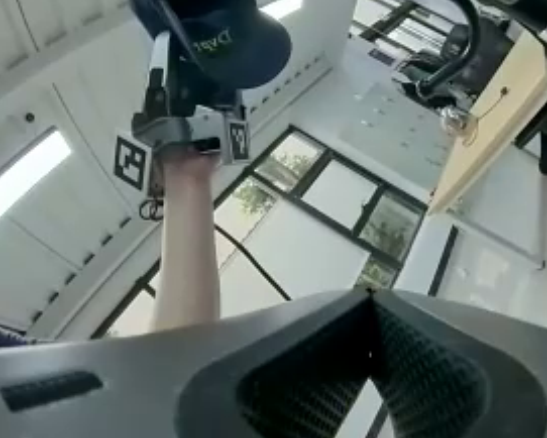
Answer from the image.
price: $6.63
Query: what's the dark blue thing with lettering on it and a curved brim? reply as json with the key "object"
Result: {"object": "cap"}
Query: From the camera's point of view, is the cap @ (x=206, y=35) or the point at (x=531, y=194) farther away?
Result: point at (x=531, y=194)
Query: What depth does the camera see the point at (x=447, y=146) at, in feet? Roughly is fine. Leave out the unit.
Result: 11
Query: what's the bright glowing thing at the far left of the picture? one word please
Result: light
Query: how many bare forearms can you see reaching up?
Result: there's one bare forearm in view.
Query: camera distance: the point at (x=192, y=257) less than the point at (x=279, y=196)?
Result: Yep.
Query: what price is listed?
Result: it's $6.63
